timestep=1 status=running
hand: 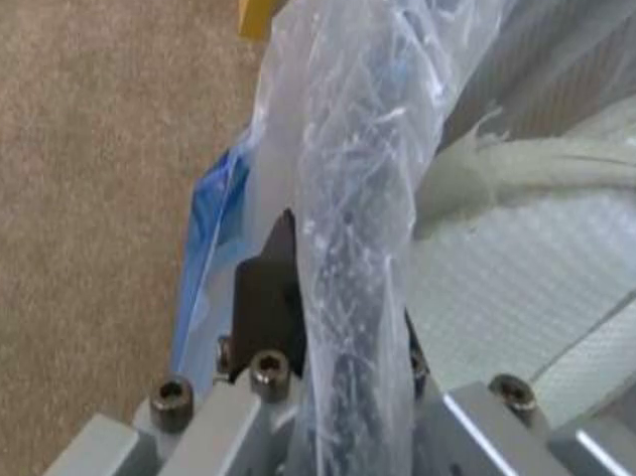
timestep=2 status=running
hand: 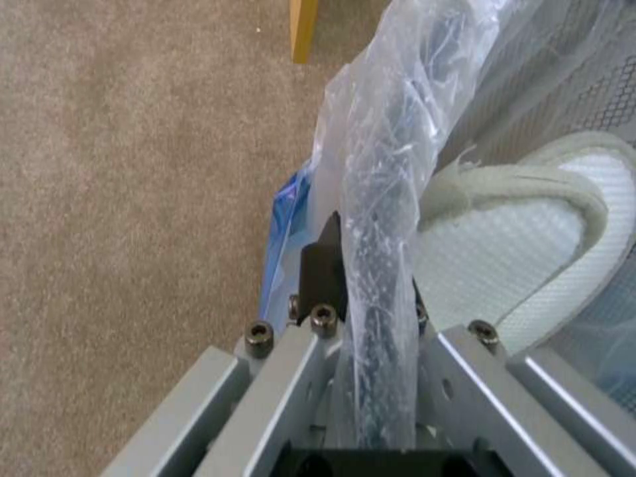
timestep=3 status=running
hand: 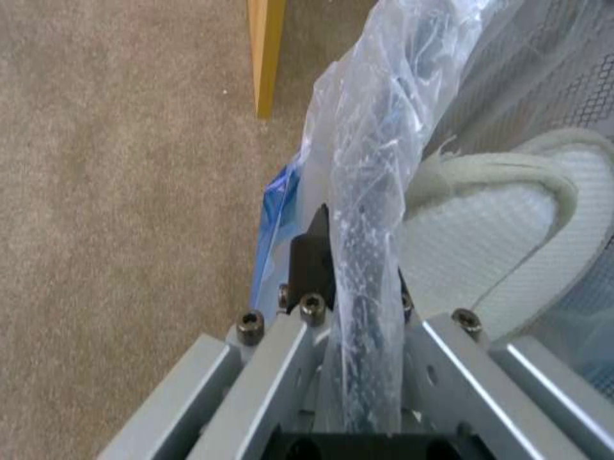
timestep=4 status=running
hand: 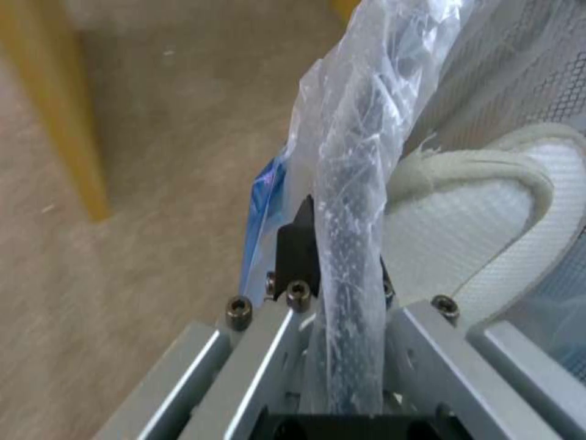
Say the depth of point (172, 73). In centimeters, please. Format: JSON {"estimate_cm": 61.5}
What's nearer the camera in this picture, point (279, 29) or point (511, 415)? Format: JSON {"estimate": "point (511, 415)"}
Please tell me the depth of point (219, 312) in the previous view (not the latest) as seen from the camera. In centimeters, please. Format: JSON {"estimate_cm": 42.6}
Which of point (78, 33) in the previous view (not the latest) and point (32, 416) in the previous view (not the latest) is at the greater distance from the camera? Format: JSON {"estimate": "point (78, 33) in the previous view (not the latest)"}
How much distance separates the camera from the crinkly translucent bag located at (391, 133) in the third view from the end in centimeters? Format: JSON {"estimate_cm": 10.3}
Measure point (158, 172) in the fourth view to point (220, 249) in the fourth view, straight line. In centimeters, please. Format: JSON {"estimate_cm": 15.8}
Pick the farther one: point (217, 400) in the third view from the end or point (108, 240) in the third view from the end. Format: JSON {"estimate": "point (108, 240) in the third view from the end"}
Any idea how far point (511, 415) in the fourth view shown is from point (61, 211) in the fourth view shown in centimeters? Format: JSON {"estimate_cm": 58.2}
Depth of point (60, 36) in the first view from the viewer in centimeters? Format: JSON {"estimate_cm": 46.1}
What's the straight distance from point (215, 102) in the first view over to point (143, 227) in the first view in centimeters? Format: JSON {"estimate_cm": 13.0}
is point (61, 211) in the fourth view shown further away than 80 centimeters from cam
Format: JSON {"estimate": false}
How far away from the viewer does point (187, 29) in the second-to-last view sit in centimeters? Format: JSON {"estimate_cm": 60.5}
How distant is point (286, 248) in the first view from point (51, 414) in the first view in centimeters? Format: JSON {"estimate_cm": 31.1}
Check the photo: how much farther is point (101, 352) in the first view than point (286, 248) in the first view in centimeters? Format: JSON {"estimate_cm": 24.9}
